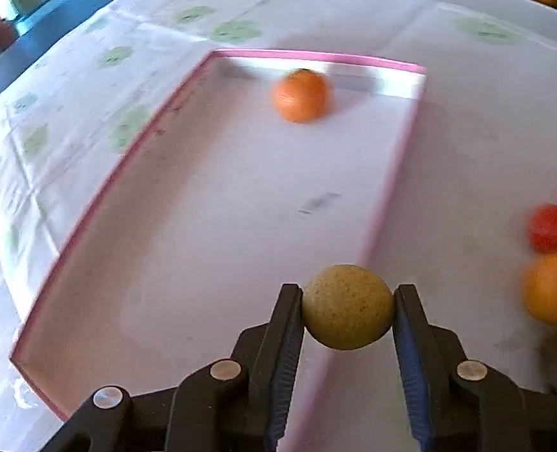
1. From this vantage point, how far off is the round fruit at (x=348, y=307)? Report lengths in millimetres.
107 mm
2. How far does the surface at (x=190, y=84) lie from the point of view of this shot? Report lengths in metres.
0.307 m
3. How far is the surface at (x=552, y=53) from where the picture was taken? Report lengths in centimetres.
25.9 cm
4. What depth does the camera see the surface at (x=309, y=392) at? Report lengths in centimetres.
18.4 cm
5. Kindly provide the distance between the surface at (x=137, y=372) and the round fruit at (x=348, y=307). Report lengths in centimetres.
16.3 cm
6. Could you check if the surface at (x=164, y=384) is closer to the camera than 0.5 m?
Yep
